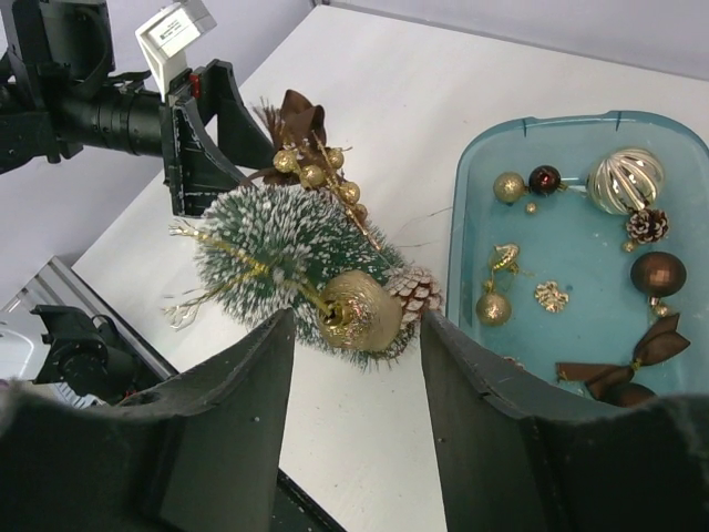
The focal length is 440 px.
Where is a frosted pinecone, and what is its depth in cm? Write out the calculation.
Location: (648, 226)
Edges: (647, 210), (647, 243)
Size in pixels = 243 - 210 = 33 px
Physical size ~ 3.6 cm
Distance = focal length * physical size / size in pixels = 440 * 3.6 / 33 = 48.0 cm
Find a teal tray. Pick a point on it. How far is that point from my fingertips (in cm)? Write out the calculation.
Where the fingertips would meet: at (355, 317), depth ~ 14.9 cm
Teal tray: at (569, 243), depth ~ 50.9 cm
Ahead = object depth - fingertip depth = 50.9 - 14.9 = 36.0 cm
Right of the fingertips ~ 25.0 cm
Down from the fingertips ~ -4.7 cm
Distance = sqrt(ahead**2 + right**2 + down**2) = sqrt(36.0**2 + 25.0**2 + (-4.7)**2) = 44.1 cm
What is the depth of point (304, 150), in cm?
27.1
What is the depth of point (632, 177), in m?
0.455
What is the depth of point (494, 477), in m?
0.068
